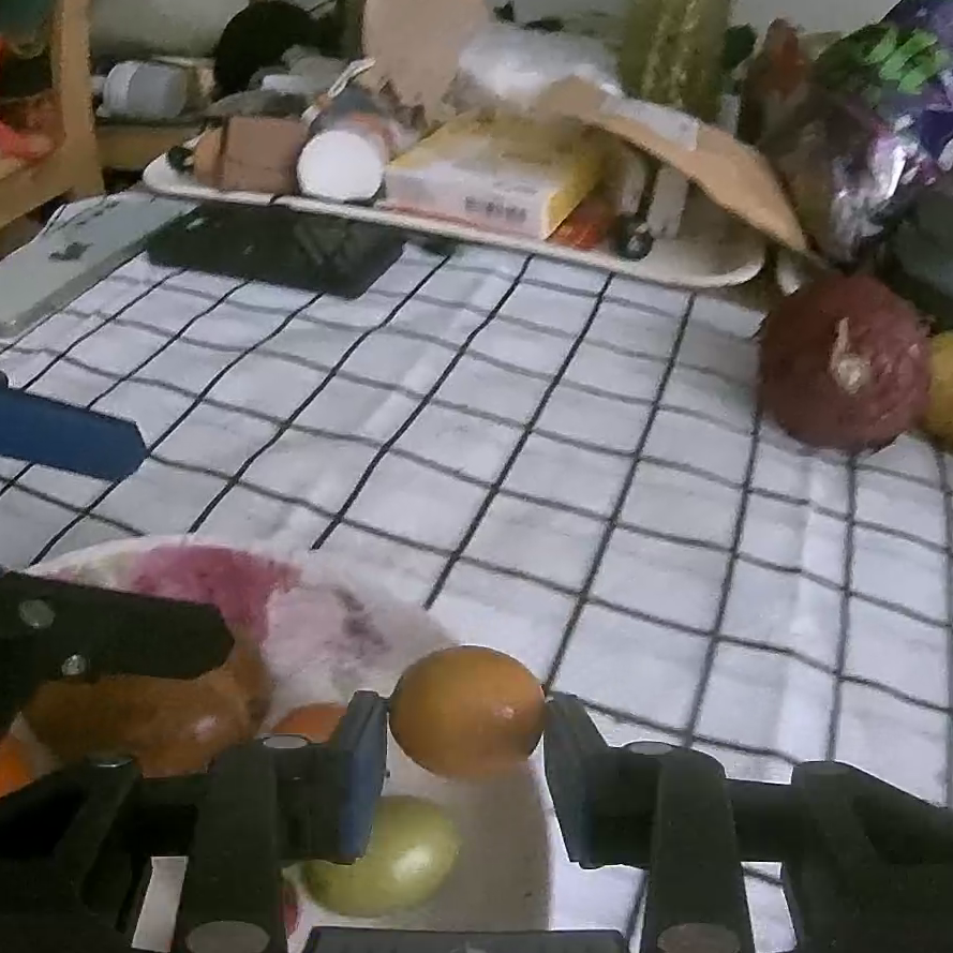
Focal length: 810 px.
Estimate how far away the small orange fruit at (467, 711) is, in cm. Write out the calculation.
Actual span ≈ 2.4 cm
Edge pixels: (467, 646), (467, 778)
Span in the image = 778 − 646 = 132 px
Distance from the camera = focal length × actual span / span in the image = 810 × 2.4 / 132 = 14.7 cm
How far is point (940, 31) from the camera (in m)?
0.332
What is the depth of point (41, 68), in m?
0.731
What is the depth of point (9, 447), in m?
0.185
